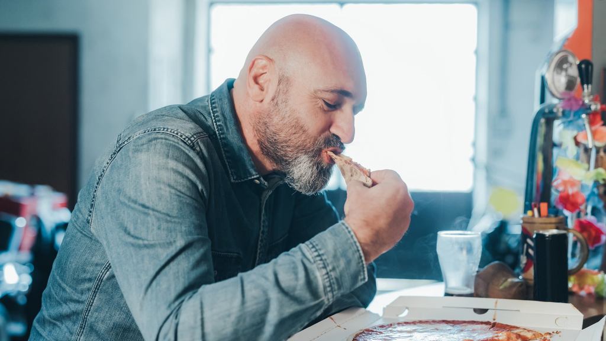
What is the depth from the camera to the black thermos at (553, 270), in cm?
111.8
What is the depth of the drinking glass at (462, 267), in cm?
121.1
